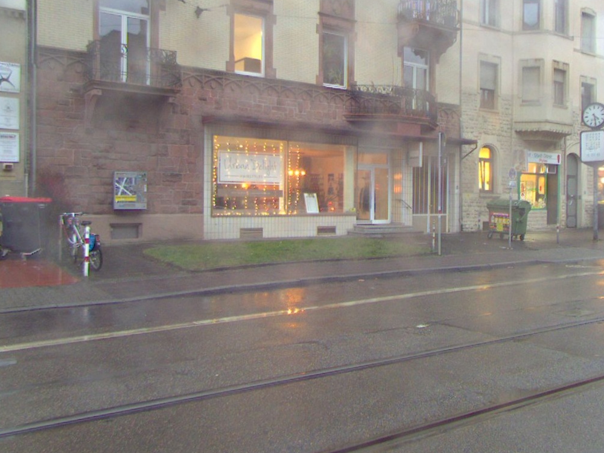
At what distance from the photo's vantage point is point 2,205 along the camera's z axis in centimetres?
1268

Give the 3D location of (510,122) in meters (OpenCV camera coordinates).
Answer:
(9.30, -4.47, 26.23)

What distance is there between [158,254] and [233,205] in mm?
6018

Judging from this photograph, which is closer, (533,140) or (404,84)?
(404,84)

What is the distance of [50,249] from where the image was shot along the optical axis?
12.9 m

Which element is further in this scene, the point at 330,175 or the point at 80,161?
the point at 330,175

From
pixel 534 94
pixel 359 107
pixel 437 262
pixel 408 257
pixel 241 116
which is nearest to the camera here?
pixel 408 257

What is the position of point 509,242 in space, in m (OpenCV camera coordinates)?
(6.65, 0.49, 19.04)

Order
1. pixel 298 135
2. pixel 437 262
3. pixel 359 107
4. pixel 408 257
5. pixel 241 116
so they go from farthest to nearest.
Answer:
1. pixel 359 107
2. pixel 298 135
3. pixel 241 116
4. pixel 437 262
5. pixel 408 257

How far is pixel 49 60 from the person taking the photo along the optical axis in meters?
15.5

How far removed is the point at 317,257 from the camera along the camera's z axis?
13.5 meters

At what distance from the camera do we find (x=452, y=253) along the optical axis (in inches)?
627

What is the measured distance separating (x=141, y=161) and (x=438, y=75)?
41.9 ft

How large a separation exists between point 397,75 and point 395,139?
2353 millimetres

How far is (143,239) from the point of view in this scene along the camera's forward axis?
652 inches

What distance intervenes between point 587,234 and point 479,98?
7004 mm

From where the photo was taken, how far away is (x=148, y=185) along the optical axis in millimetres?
17248

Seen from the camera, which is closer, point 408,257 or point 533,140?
point 408,257

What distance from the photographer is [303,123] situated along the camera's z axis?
19163mm

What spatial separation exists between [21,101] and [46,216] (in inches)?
146

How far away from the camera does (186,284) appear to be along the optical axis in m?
10.1

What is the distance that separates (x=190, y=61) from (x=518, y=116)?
15.5 meters

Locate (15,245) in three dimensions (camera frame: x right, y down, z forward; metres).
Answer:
(-6.12, 0.39, 12.81)
